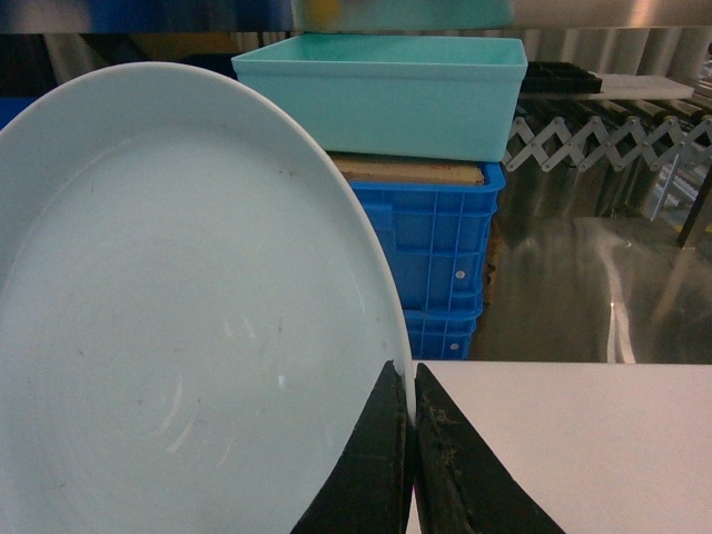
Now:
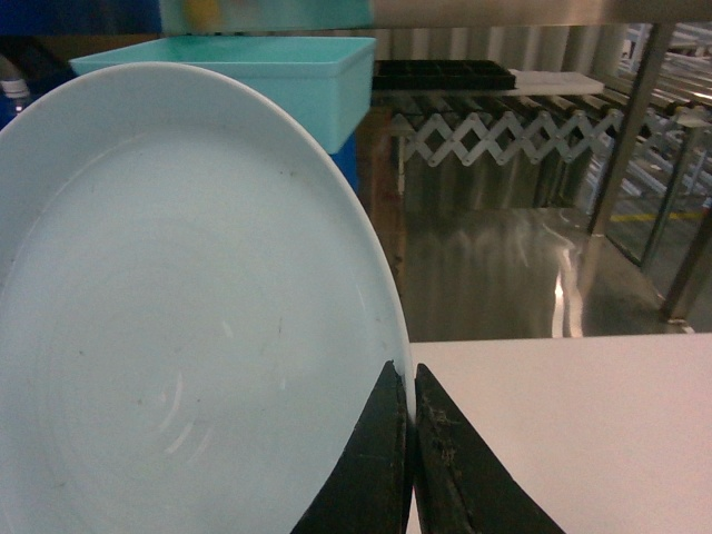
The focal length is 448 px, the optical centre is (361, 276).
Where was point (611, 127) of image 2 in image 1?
[704, 134]
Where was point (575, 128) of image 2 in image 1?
[665, 135]
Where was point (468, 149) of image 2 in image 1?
[549, 154]
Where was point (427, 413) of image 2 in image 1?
on the gripper
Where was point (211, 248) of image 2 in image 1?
moved
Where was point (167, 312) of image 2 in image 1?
moved
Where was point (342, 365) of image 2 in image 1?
moved
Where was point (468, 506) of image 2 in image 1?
on the gripper
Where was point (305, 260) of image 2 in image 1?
moved
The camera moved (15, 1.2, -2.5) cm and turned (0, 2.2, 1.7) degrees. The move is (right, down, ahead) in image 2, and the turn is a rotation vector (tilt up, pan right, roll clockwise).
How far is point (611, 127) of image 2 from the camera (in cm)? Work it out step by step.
Same point in image 1: (704, 134)
Lens distortion: small
Without the rotation = (704, 134) rotated by (0, -2.2, -1.7) degrees = (673, 128)
Shift in x = 673 - 611 = 62 px
Pixels from centre = 673 - 361 = 312 px
Depth = (focal length * move right - pixels from centre * move ahead) / shift = (448 * 15 - 312 * (-2.5)) / 62 = (6720 - (-780)) / 62 = 7500 / 62 = 121.0 cm
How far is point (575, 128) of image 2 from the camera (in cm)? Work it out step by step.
Same point in image 1: (665, 135)
Lens distortion: small
Without the rotation = (665, 135) rotated by (0, -2.2, -1.7) degrees = (636, 130)
Shift in x = 636 - 575 = 61 px
Pixels from centre = 636 - 361 = 275 px
Depth = (focal length * move right - pixels from centre * move ahead) / shift = (448 * 15 - 275 * (-2.5)) / 61 = (6720 - (-687.5)) / 61 = 7407.5 / 61 = 121.4 cm
